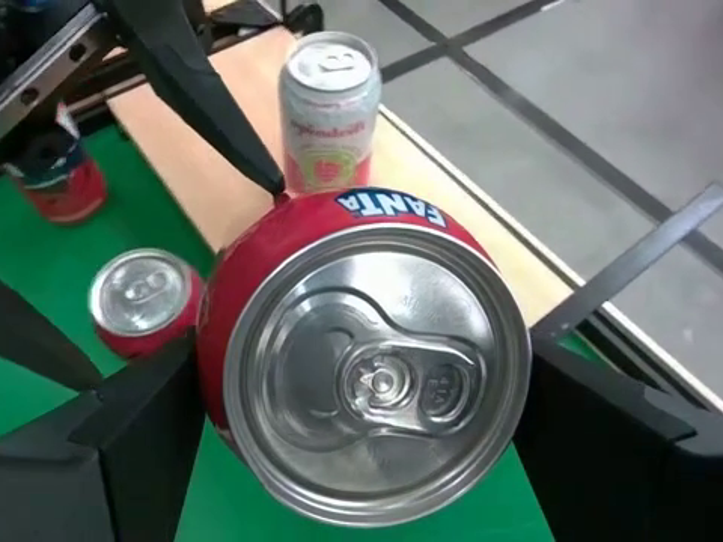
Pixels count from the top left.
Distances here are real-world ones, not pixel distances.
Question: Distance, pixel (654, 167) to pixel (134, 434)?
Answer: 1833 millimetres.

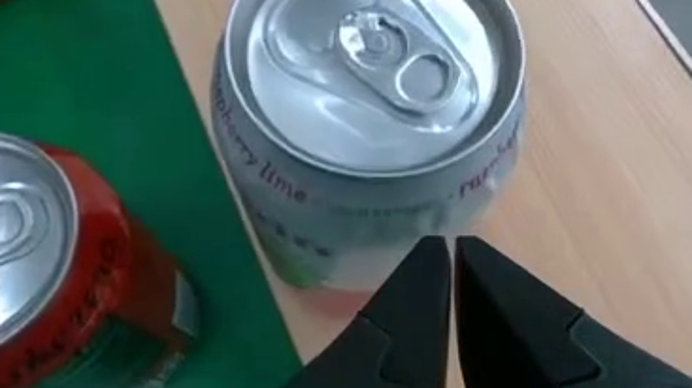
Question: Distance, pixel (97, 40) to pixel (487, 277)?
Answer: 265 millimetres.

